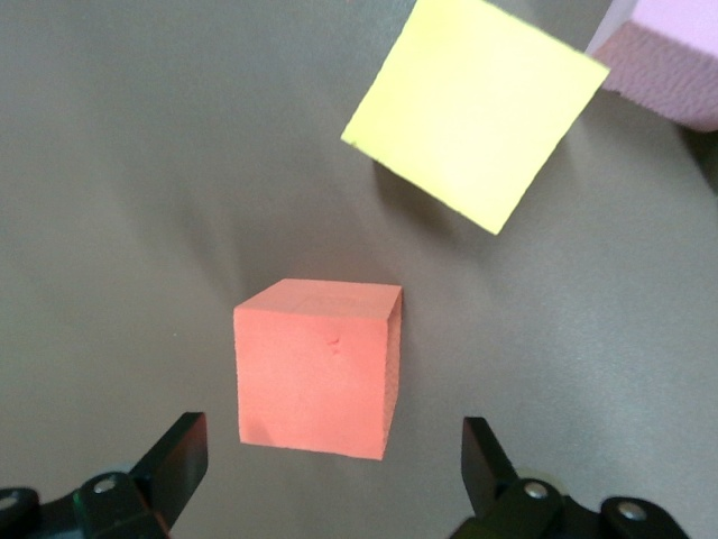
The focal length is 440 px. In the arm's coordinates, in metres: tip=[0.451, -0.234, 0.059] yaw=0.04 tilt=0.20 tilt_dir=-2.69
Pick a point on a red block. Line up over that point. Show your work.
Red block: pixel (315, 341)
Where the gripper would land: (340, 427)
Offset right in the picture ~ -0.009 m
Offset up in the picture ~ 0.035 m
Picture right, in the arm's axes = (cos(yaw), sin(yaw)) = (cos(0.04), sin(0.04)) = (0.999, 0.040)
Picture up, in the arm's axes = (-sin(yaw), cos(yaw)) = (-0.040, 0.999)
Move = offset right * picture right + offset up * picture up = -0.009 * (0.999, 0.040) + 0.035 * (-0.040, 0.999) = (-0.010, 0.035) m
Goal = tip + move = (0.451, -0.234) + (-0.010, 0.035) = (0.441, -0.199) m
Length of the move = sqrt((-0.010)**2 + 0.035**2) = 0.036 m
Lined up before moving (within 0.02 m)? 0.036 >= 0.02, so no
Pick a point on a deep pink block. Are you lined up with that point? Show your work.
Deep pink block: pixel (656, 45)
Where the gripper would land: (340, 427)
Offset right in the picture ~ 0.104 m
Offset up in the picture ~ 0.135 m
Picture right, in the arm's axes = (cos(yaw), sin(yaw)) = (cos(0.04), sin(0.04)) = (0.999, 0.040)
Picture up, in the arm's axes = (-sin(yaw), cos(yaw)) = (-0.040, 0.999)
Move = offset right * picture right + offset up * picture up = 0.104 * (0.999, 0.040) + 0.135 * (-0.040, 0.999) = (0.098, 0.139) m
Goal = tip + move = (0.451, -0.234) + (0.098, 0.139) = (0.549, -0.095) m
Length of the move = sqrt(0.098**2 + 0.139**2) = 0.170 m
Lined up (within 0.02 m)? 0.170 >= 0.02, so no
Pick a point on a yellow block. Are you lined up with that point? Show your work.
Yellow block: pixel (475, 96)
Where the gripper would land: (340, 427)
Offset right in the picture ~ 0.049 m
Offset up in the picture ~ 0.121 m
Picture right, in the arm's axes = (cos(yaw), sin(yaw)) = (cos(0.04), sin(0.04)) = (0.999, 0.040)
Picture up, in the arm's axes = (-sin(yaw), cos(yaw)) = (-0.040, 0.999)
Move = offset right * picture right + offset up * picture up = 0.049 * (0.999, 0.040) + 0.121 * (-0.040, 0.999) = (0.044, 0.123) m
Goal = tip + move = (0.451, -0.234) + (0.044, 0.123) = (0.495, -0.111) m
Length of the move = sqrt(0.044**2 + 0.123**2) = 0.131 m
Lined up (within 0.02 m)? 0.131 >= 0.02, so no
